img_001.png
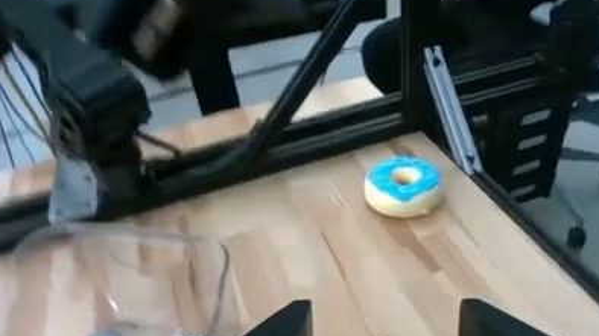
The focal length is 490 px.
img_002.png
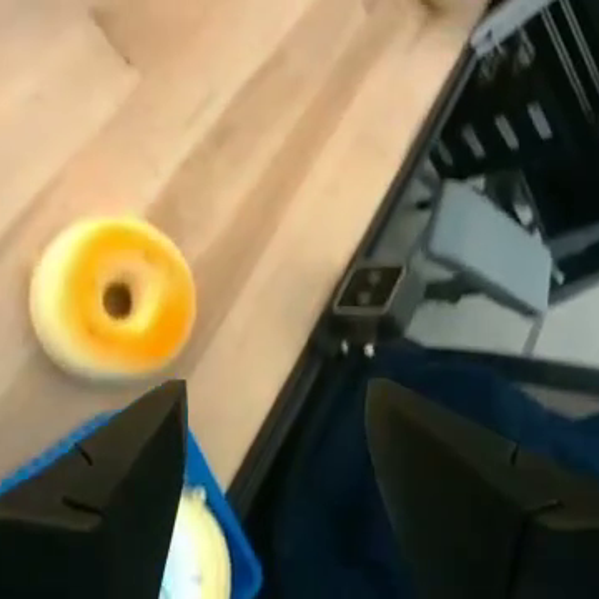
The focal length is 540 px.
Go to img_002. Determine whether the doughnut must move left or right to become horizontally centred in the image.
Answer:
right
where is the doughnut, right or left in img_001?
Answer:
right
